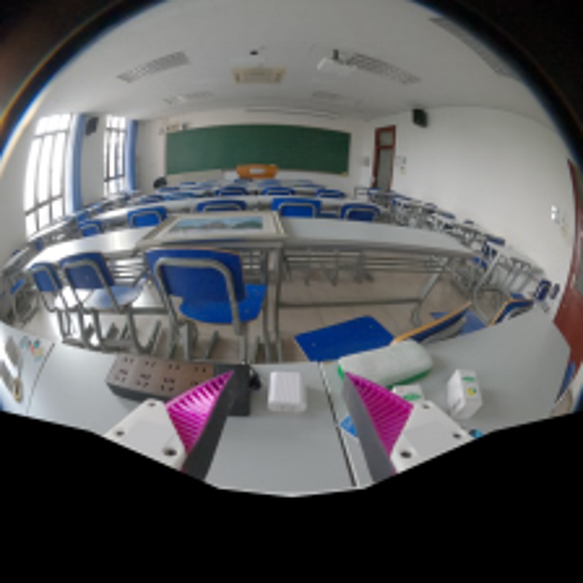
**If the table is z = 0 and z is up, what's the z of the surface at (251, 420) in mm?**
0 mm

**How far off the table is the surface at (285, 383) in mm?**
27 mm

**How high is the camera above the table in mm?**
280 mm

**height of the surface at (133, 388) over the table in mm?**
33 mm

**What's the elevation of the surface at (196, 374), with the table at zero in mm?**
32 mm

